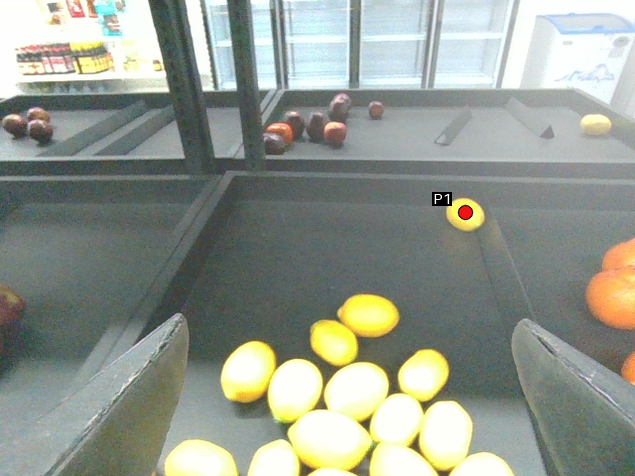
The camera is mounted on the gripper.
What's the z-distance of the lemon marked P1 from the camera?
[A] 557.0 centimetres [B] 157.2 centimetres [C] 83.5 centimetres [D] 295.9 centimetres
[C] 83.5 centimetres
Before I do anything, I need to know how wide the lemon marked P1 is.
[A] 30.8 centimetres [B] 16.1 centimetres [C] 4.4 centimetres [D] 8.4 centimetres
[D] 8.4 centimetres
